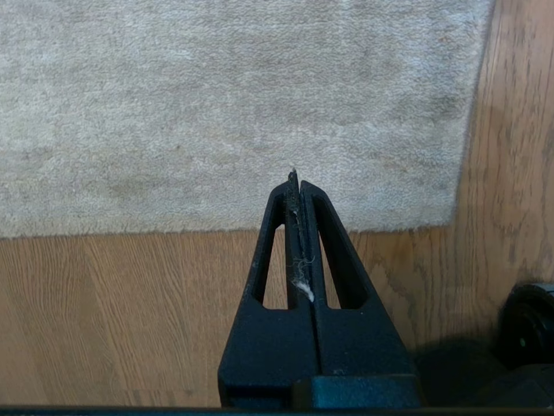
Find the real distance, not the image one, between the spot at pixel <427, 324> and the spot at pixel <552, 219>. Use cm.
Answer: 21.6 centimetres
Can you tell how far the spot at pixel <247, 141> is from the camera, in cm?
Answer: 44.5 centimetres
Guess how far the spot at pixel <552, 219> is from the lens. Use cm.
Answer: 49.1 centimetres
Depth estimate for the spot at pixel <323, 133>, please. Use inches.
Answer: 17.4 inches
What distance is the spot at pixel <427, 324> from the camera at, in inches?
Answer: 21.7 inches
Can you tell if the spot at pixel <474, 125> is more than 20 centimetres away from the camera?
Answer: yes
